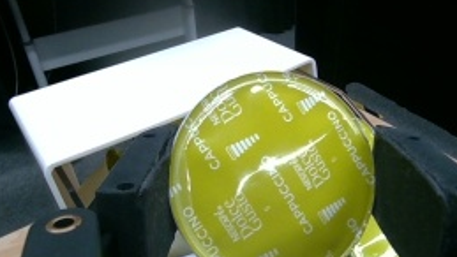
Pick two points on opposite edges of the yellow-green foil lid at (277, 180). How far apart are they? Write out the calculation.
Physical size ≈ 4.7 cm
Edge pixels: (170, 180), (373, 180)
Size in pixels = 373 - 170 = 203 px
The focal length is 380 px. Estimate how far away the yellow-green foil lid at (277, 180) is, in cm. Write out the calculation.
Depth = focal length × physical size / size in pixels = 380 × 4.7 / 203 = 8.8 cm
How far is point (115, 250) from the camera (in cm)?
7.1
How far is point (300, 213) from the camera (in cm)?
8.4
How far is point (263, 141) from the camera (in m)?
0.086
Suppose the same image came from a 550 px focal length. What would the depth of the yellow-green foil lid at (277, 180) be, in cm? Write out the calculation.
Depth = focal length × physical size / size in pixels = 550 × 4.7 / 203 = 12.7 cm
